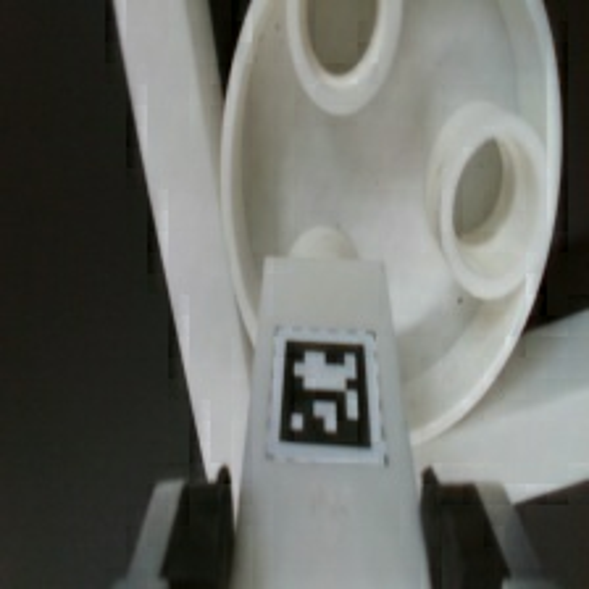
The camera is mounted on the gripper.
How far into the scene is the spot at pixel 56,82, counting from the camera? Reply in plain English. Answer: I'd say 15.2 centimeters.
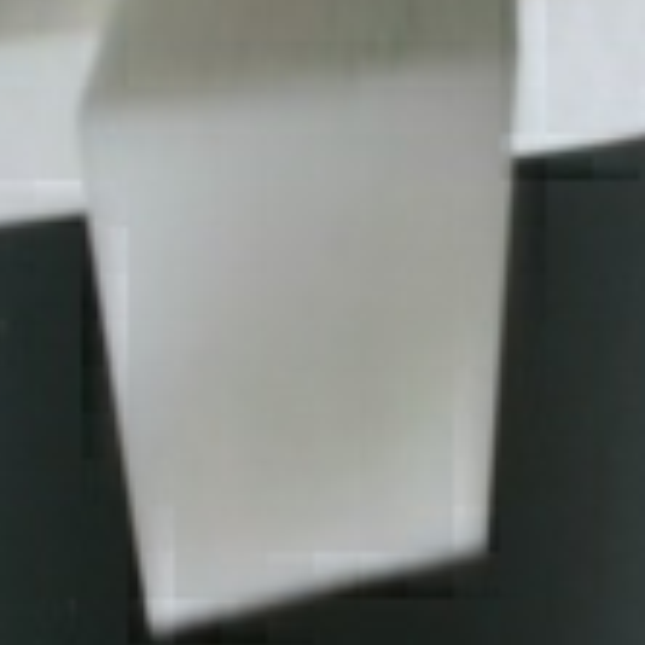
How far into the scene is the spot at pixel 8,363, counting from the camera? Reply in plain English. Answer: I'd say 22.2 centimeters.
